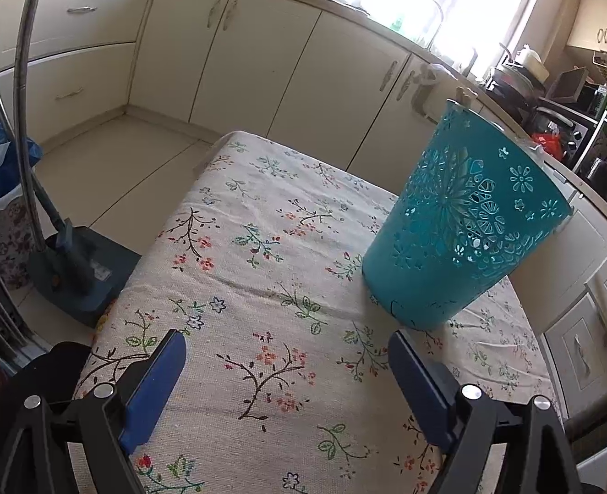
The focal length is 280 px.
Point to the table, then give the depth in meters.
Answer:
[241, 242], 0.202 meters

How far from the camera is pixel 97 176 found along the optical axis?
0.77m

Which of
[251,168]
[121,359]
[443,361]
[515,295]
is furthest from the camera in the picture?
[515,295]

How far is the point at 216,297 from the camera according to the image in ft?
0.53

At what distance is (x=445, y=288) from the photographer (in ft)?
0.61

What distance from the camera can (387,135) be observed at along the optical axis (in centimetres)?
107.1

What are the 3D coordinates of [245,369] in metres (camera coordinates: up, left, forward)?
(-0.064, 0.030, 0.136)

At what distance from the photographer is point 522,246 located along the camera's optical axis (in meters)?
0.15

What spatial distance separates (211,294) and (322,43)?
1090mm

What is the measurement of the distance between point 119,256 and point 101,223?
16.2 cm

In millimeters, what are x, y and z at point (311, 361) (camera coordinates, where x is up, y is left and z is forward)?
(-68, -5, 158)

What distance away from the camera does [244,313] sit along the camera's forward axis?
0.16 m

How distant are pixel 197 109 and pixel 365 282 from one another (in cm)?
119.8

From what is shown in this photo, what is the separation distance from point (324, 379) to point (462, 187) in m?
0.14

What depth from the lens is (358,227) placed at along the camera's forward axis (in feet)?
0.97

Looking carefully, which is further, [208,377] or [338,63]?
[338,63]

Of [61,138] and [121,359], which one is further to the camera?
[61,138]

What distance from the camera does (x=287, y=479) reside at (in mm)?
100
